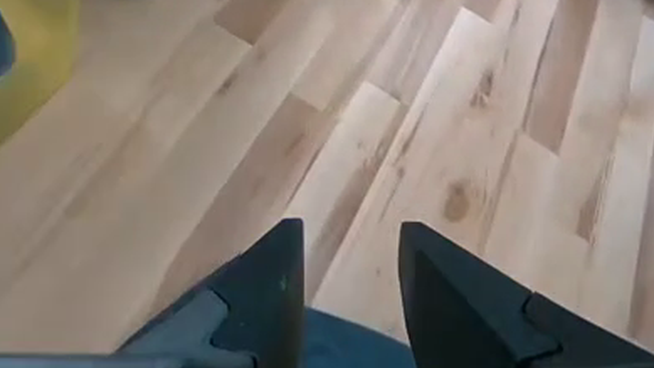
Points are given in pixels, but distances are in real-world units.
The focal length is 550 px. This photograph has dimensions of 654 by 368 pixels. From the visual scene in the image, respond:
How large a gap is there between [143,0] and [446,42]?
0.859 feet

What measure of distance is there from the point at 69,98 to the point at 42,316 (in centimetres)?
14.3

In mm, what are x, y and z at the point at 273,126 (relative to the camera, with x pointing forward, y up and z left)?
(396, 42, 40)

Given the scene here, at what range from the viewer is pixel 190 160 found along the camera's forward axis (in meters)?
0.36

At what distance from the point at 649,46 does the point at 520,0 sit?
6.24 inches

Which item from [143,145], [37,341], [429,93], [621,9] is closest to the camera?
[37,341]

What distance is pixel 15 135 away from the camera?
33.5 cm

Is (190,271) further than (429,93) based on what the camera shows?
No

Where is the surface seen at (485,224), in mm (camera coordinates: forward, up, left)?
(419, -30, -119)

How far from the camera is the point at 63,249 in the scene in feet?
1.04

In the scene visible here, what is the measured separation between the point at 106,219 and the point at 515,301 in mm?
304

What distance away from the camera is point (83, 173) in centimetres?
33.9

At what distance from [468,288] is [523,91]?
0.45 m

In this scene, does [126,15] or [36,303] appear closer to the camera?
[36,303]

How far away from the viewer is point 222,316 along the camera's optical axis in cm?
6.7

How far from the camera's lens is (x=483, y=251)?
16.06 inches

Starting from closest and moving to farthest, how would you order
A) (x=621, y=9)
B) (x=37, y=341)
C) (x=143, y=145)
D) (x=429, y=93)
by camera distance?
(x=37, y=341), (x=143, y=145), (x=429, y=93), (x=621, y=9)

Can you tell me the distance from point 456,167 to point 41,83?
30.4 cm

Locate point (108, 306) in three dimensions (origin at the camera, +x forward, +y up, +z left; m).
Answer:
(0.313, -0.070, 0.126)

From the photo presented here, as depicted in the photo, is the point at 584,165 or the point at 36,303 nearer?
the point at 36,303

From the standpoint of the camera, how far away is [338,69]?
43.7 cm

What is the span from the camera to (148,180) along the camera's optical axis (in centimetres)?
35.0

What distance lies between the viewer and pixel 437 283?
0.280ft
